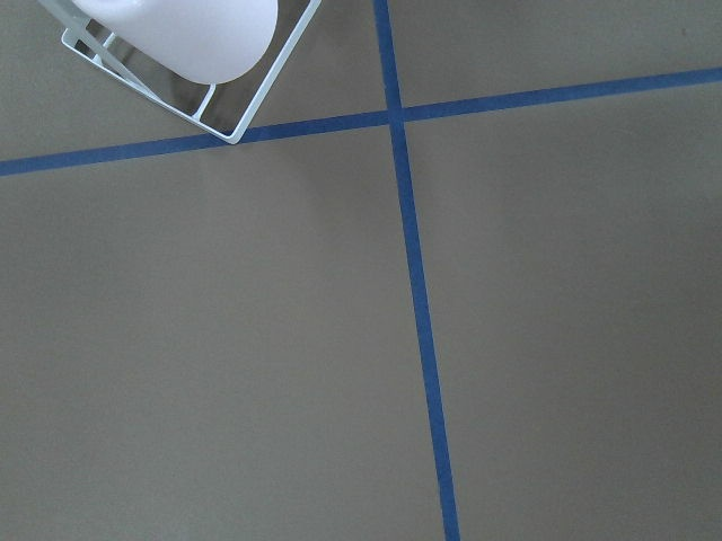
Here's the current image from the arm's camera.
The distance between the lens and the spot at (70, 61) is 362 mm.
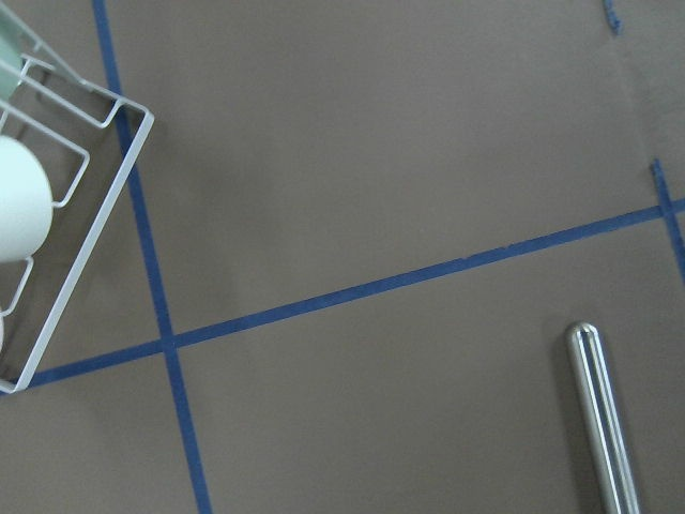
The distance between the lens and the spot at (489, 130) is 396 mm.
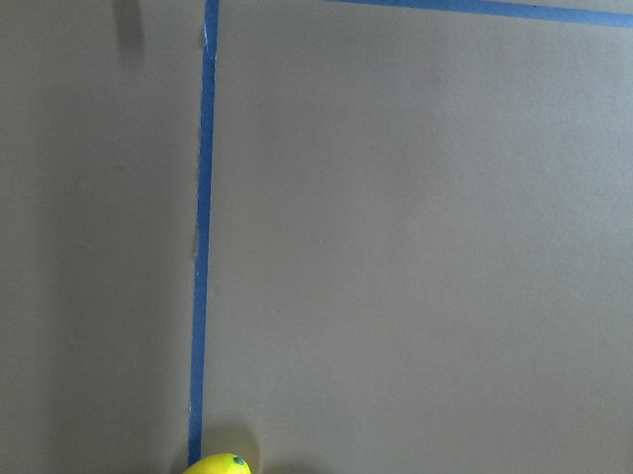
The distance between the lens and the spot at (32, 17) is 327 mm.
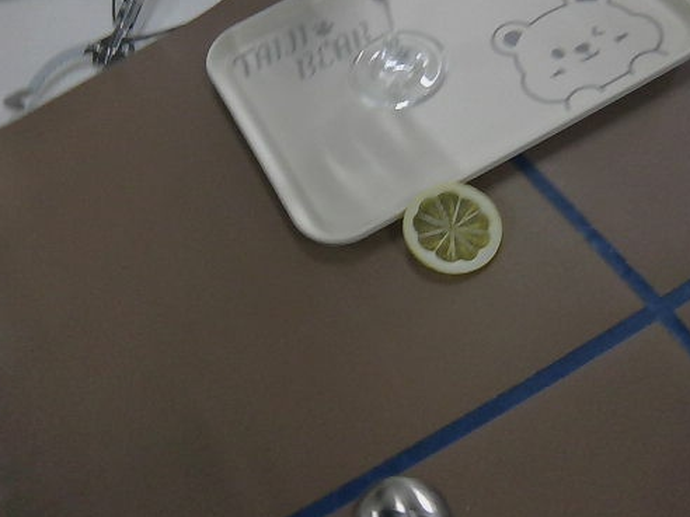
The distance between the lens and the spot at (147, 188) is 537 mm.
